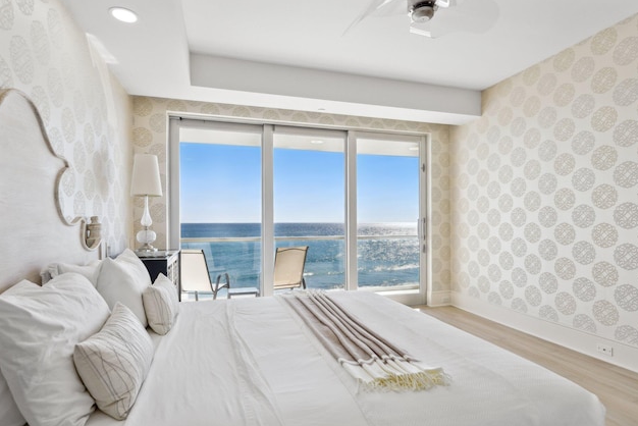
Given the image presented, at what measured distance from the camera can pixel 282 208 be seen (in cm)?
416

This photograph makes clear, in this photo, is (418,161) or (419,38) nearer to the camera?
(419,38)

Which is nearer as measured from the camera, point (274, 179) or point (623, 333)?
point (623, 333)

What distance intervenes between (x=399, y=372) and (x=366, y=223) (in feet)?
10.8

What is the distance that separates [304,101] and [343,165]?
44.7 inches

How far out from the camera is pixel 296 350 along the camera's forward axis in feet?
5.05

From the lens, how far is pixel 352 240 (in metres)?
4.39

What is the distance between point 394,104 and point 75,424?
3.62 m

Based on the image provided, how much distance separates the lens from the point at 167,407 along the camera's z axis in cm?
108

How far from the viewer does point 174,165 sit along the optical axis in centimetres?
382

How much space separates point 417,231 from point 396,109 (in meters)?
1.76

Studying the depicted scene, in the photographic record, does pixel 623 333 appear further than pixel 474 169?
No

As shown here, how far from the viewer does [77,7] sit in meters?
1.98

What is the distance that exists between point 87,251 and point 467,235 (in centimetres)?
406

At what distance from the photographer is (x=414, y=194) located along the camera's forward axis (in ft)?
15.4

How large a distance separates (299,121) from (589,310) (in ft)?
11.2

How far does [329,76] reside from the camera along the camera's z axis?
350 centimetres

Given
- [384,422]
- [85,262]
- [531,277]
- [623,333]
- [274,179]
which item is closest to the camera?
[384,422]

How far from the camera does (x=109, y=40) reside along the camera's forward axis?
234cm

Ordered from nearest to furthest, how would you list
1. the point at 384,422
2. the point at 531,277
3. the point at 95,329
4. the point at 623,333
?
the point at 384,422
the point at 95,329
the point at 623,333
the point at 531,277

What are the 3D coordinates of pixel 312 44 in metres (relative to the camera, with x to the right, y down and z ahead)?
(-0.06, -1.47, 2.95)

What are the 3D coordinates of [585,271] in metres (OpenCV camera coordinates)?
(2.31, 0.51, 2.94)

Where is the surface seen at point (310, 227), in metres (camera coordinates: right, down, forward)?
(-0.11, 0.19, 4.32)
